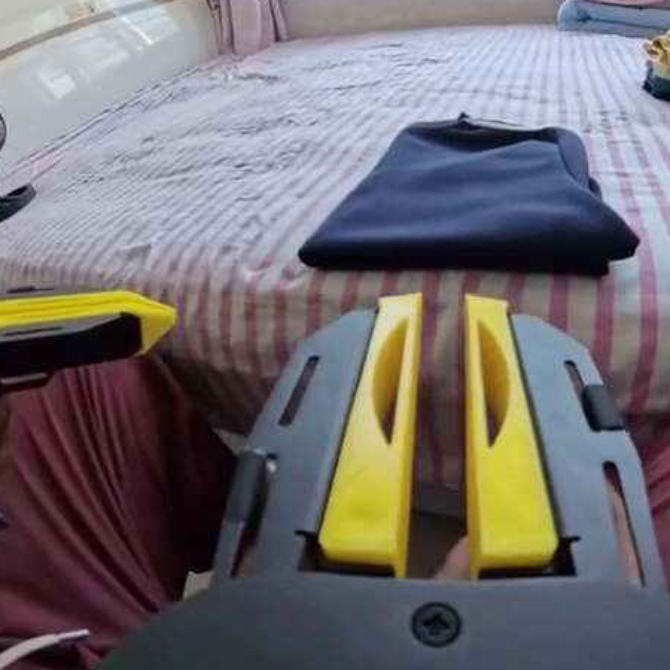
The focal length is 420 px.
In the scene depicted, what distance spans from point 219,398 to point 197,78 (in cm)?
193.0

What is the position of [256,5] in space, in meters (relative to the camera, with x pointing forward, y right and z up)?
(2.005, -0.574, 1.891)

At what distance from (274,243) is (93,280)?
32.2 cm

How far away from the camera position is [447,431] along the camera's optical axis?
0.39 metres

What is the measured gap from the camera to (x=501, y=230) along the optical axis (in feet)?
1.04

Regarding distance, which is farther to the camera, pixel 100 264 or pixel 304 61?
pixel 304 61

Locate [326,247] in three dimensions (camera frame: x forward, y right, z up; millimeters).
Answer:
(393, -9, 82)

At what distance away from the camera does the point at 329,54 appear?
5.131 ft

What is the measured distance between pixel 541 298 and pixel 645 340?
93mm

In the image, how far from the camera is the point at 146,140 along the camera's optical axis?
3.676 ft

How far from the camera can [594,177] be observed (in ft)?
1.39

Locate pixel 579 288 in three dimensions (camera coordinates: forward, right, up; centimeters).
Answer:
(29.6, 19.7, 3.7)

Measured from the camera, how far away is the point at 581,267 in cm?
29.3

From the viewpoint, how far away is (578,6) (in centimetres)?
117.1

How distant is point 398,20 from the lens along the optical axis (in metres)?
1.92

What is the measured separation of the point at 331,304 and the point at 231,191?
36.6cm

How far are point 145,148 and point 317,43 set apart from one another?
1370 millimetres

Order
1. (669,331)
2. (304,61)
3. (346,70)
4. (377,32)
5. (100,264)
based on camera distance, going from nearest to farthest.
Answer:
(669,331)
(100,264)
(346,70)
(304,61)
(377,32)

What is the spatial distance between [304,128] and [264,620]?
0.91 metres

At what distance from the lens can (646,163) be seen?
1.365 ft

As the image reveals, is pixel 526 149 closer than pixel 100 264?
Yes

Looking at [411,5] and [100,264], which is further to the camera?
[411,5]

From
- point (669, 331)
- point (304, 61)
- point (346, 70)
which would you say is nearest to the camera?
point (669, 331)
